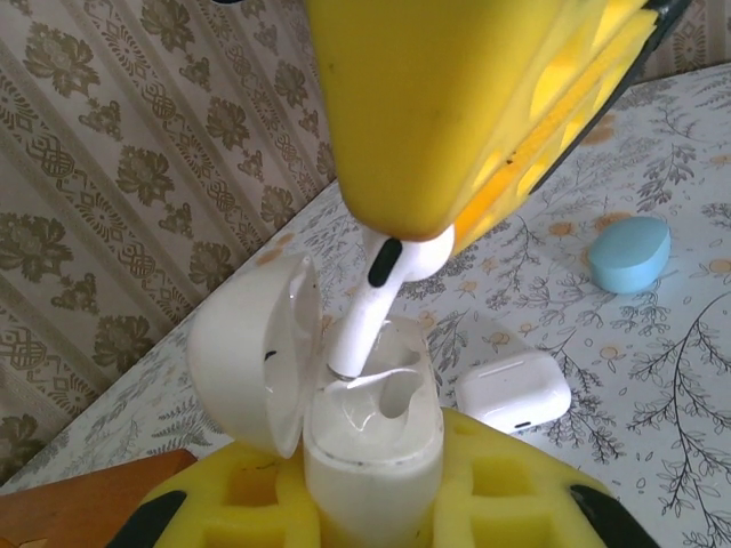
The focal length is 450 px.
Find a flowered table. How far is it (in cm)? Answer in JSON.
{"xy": [685, 377], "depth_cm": 22.4}
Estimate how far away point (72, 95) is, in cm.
46.5
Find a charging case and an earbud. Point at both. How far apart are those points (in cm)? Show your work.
Charging case: pixel (371, 462), depth ≈ 5.5 cm
Earbud: pixel (383, 291), depth ≈ 6.5 cm
Difference across the image ≈ 2.1 cm
Depth difference = 6.5 − 5.5 = 1.0 cm
Total distance = √(difference across the image² + depth difference²) = √(2.1² + 1.0²) = 2.3 cm
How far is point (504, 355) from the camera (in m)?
0.286
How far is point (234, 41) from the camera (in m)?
0.614
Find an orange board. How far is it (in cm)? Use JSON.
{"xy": [69, 502], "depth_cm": 31.8}
